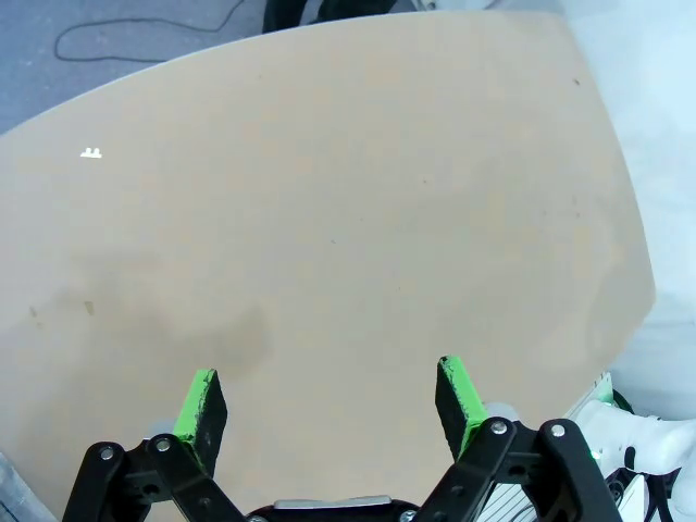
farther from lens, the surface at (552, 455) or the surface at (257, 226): The surface at (257, 226).
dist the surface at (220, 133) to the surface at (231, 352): 20.1cm.
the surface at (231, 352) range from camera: 33.4cm.
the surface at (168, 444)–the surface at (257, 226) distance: 26.9cm.
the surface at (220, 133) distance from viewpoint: 33.2cm.
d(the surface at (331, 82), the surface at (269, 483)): 40.7cm.
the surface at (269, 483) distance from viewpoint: 34.2cm.
